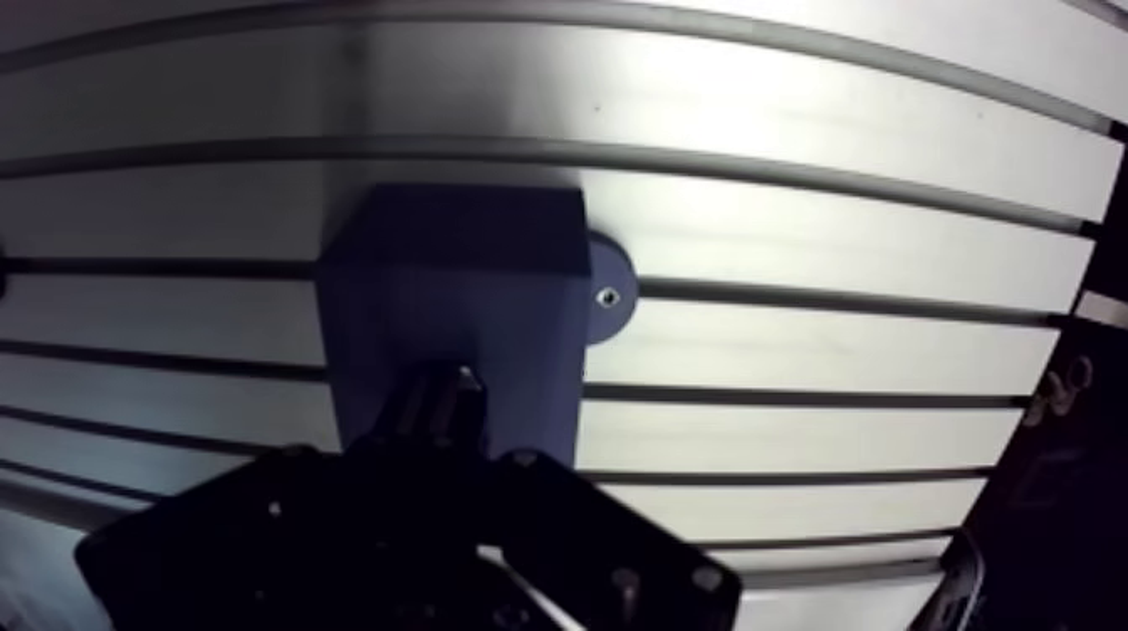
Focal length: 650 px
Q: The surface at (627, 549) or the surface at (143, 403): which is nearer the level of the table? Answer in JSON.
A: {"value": "surface at (143, 403)"}
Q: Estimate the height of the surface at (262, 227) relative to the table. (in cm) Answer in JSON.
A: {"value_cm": 0.0}
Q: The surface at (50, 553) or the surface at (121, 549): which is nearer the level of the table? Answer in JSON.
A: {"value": "surface at (50, 553)"}
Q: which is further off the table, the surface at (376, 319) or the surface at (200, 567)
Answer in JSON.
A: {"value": "surface at (200, 567)"}
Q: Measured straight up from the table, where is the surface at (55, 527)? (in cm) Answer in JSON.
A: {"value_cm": 1.6}
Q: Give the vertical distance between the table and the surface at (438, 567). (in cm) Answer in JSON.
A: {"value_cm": 15.7}
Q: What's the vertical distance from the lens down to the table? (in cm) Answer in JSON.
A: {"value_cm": 21.6}
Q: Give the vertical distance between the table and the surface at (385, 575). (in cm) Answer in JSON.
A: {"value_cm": 15.9}
